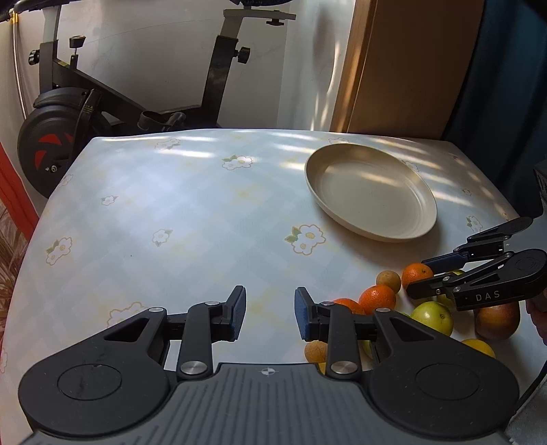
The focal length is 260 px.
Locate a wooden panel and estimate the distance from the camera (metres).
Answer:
[403,68], 0.401 metres

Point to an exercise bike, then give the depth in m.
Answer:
(68, 113), 0.563 m

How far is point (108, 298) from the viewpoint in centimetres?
21.4

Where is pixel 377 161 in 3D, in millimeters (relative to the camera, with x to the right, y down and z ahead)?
(180, -116, 385)

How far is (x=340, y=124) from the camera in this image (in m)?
0.522

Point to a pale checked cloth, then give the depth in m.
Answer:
(171,205), 0.302 m

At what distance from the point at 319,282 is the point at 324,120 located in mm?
506

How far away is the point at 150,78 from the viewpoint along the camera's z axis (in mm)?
818

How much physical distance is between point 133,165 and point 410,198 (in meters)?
0.433

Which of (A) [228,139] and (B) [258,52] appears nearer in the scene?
(A) [228,139]

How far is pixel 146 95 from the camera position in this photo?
866 mm

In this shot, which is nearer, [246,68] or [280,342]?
[280,342]

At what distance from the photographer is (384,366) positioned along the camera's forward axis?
57 mm

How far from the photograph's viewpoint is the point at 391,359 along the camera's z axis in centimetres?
5.9

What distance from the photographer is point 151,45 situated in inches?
28.13

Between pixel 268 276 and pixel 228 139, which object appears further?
pixel 228 139

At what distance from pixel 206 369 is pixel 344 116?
55.5 centimetres

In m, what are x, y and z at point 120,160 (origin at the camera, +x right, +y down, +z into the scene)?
(-0.249, -0.119, 0.364)

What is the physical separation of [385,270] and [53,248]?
0.395 metres

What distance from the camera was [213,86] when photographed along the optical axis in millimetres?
665
